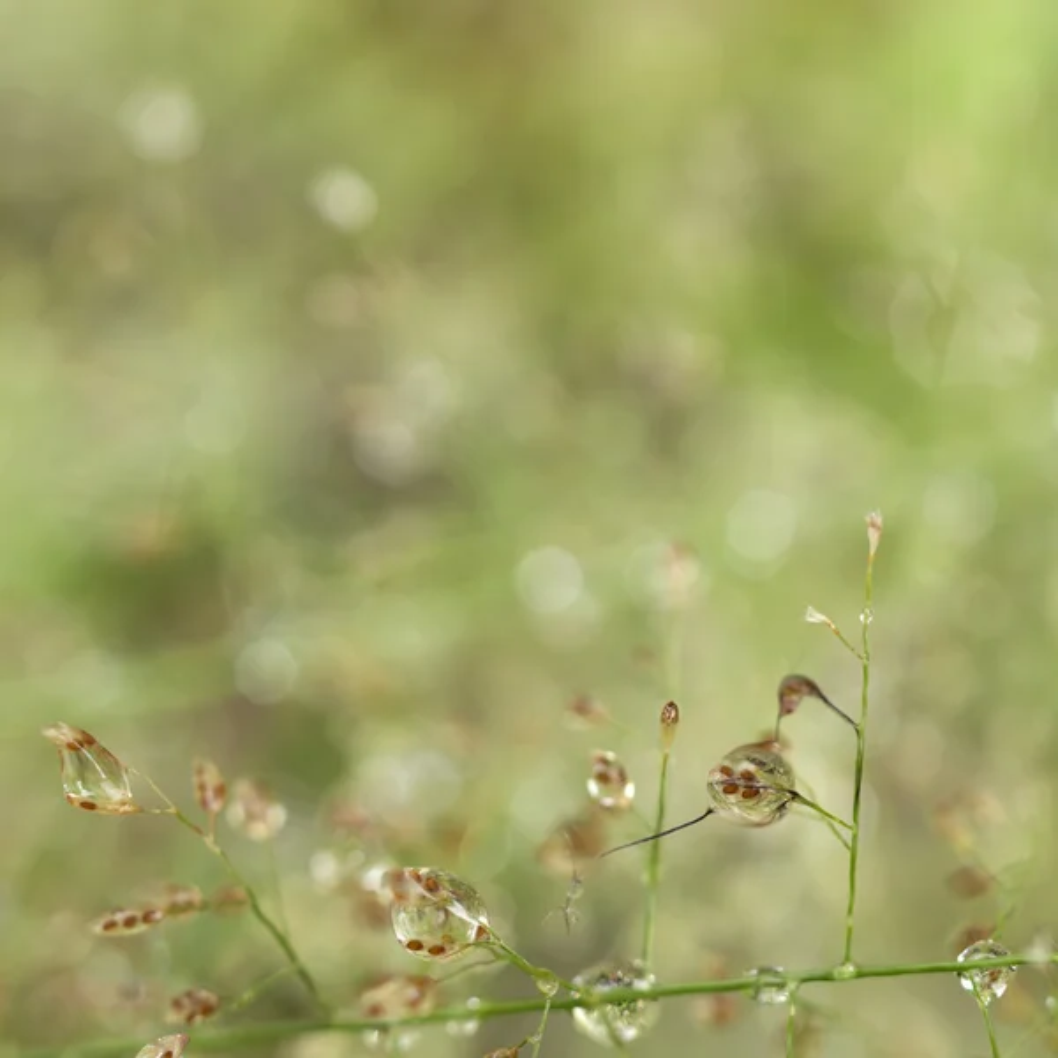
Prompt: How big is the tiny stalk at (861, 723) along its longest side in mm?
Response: Around 16 mm

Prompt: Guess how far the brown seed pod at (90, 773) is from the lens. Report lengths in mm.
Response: Around 65 mm

